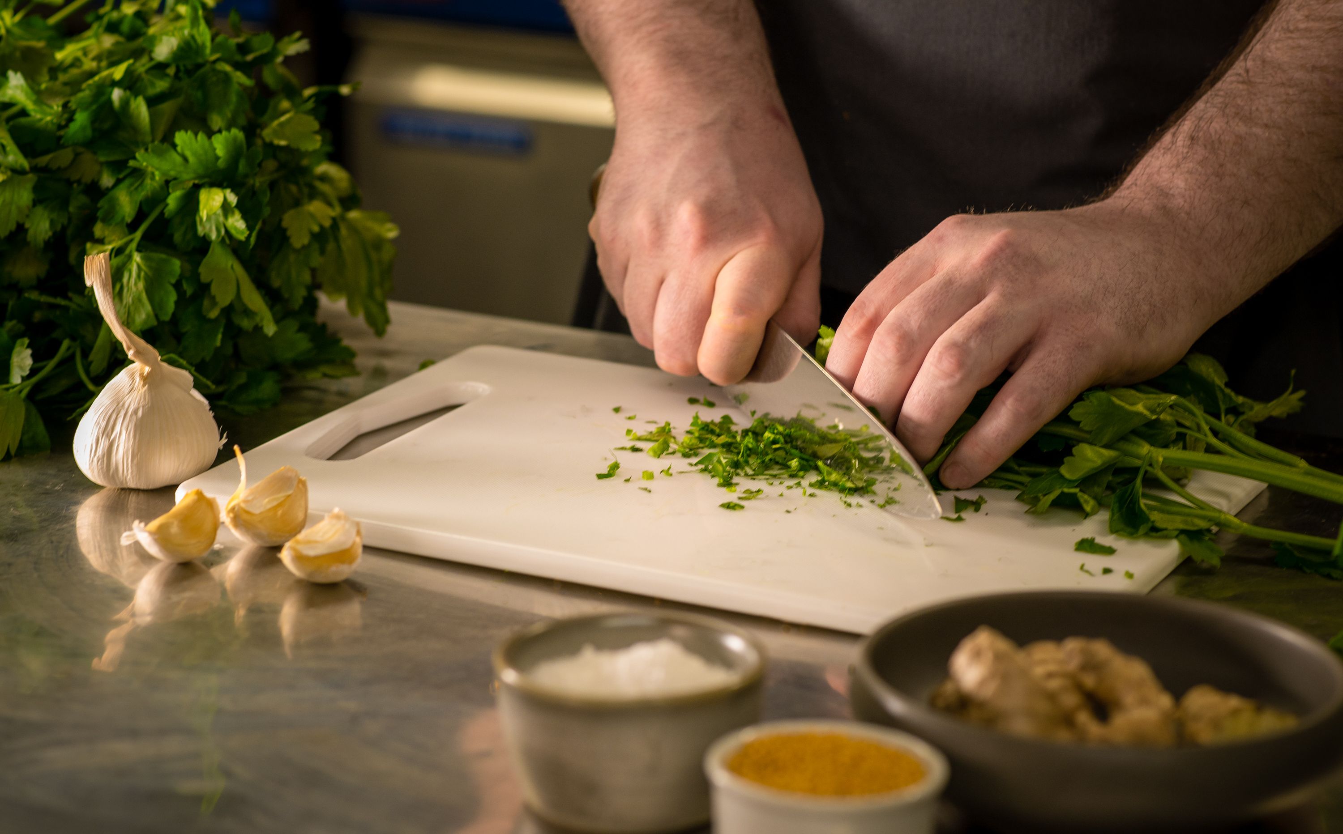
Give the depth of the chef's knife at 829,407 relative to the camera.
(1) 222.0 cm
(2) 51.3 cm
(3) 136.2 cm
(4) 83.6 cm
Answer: 4
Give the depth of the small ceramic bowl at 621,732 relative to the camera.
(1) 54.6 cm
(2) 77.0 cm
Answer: 1
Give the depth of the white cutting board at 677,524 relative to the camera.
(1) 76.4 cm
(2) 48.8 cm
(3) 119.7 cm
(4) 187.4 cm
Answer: 1
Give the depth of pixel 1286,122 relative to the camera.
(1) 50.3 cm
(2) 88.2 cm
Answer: 2
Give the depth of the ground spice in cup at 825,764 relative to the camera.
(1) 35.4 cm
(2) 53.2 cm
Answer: 2
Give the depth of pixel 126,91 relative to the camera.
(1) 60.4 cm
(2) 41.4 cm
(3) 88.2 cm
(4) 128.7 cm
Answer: 3
